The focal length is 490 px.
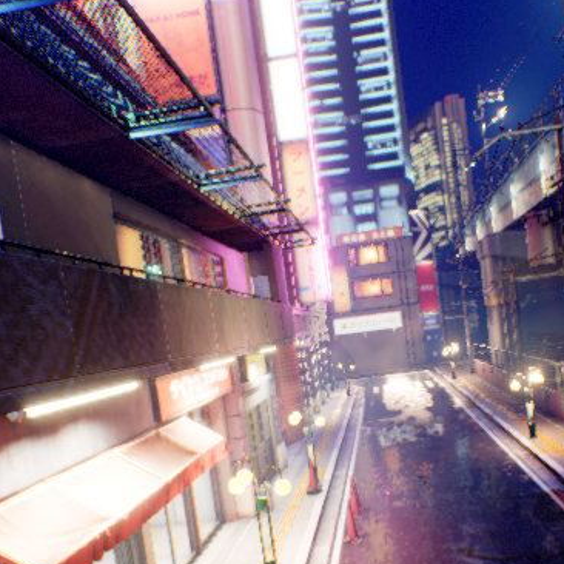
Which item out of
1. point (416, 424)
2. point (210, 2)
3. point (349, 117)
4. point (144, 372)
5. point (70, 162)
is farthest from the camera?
point (349, 117)

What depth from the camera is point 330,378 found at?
3465cm

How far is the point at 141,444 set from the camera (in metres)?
7.46

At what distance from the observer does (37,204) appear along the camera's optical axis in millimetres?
6993

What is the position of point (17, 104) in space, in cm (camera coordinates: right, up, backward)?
(-274, 180, -602)

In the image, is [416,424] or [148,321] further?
[416,424]

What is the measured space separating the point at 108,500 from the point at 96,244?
3961mm

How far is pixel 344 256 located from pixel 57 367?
41694 millimetres

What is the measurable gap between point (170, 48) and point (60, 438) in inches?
723

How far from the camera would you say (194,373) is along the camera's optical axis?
1013 centimetres

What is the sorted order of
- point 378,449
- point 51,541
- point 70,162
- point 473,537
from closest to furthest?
point 51,541 < point 70,162 < point 473,537 < point 378,449

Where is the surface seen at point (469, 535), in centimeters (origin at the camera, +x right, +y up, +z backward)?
(393, -532, -928)

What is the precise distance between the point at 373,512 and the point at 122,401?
724 cm

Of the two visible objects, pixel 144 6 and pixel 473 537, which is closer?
pixel 473 537

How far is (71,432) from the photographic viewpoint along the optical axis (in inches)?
244

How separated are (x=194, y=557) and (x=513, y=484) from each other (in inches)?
321

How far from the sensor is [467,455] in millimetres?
14864

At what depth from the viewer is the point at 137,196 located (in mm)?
9635

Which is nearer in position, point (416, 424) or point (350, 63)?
point (416, 424)

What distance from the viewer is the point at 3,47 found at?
502 centimetres

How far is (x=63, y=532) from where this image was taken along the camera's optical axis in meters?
5.02

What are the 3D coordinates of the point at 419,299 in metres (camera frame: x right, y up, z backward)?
(12.72, -1.75, -44.16)

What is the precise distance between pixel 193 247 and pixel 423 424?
13.2 meters
